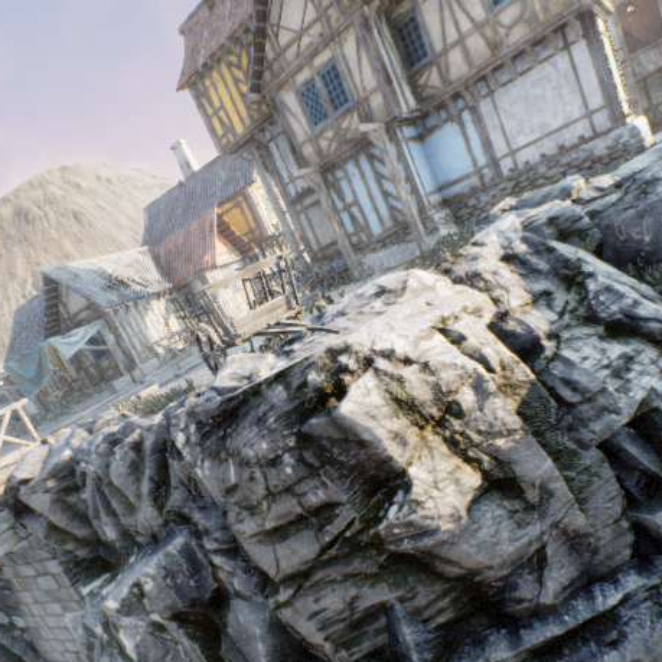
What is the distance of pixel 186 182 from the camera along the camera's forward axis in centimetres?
3164

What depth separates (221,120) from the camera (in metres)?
19.3

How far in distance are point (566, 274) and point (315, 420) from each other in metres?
4.58

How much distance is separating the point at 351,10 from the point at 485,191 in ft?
21.2

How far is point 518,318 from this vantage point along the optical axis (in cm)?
676

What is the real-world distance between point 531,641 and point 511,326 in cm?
410

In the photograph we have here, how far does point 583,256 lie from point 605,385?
3053 millimetres

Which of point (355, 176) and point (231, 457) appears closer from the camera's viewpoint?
point (231, 457)

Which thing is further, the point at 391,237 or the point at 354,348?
the point at 391,237

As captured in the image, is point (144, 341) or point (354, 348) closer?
point (354, 348)

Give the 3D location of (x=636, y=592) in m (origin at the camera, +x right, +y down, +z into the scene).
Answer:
(3.87, 3.37, 6.12)

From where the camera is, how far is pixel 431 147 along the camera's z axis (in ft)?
52.2

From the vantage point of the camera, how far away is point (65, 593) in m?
9.25

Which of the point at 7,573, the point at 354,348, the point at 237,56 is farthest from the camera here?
the point at 237,56

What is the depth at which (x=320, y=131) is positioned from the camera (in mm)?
15718

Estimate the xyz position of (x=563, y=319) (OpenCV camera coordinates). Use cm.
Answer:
(316, -12, 683)

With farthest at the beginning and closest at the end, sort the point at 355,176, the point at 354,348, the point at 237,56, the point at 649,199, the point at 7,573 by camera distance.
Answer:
the point at 237,56, the point at 355,176, the point at 7,573, the point at 649,199, the point at 354,348

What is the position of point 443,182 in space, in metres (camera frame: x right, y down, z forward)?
(3.56, -4.77, 16.12)

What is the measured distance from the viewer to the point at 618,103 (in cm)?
1330

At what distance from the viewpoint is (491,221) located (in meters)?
11.2

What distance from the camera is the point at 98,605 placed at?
7.77 meters

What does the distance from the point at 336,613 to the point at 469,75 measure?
14.1m

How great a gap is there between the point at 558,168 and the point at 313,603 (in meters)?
13.3
